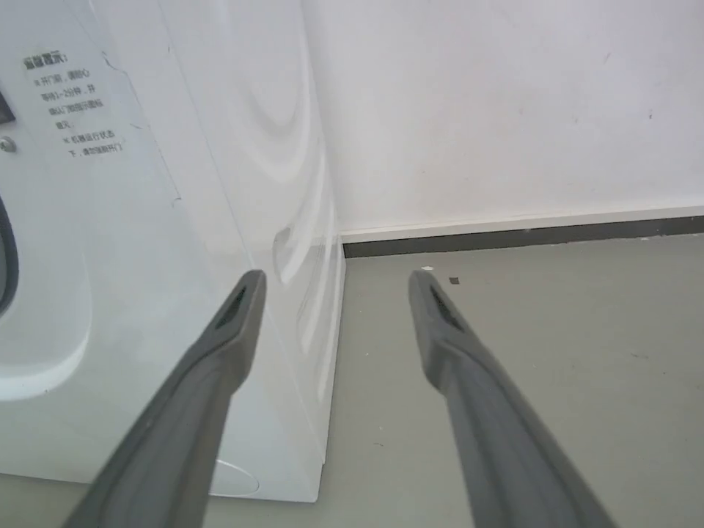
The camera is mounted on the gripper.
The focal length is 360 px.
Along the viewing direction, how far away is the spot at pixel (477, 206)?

0.732m.

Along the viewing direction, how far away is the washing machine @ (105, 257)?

0.205m.

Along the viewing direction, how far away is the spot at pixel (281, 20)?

0.413m.

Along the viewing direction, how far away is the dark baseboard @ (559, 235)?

0.752m.

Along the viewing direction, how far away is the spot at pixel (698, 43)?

0.552m.

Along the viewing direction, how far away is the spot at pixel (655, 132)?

0.634m.

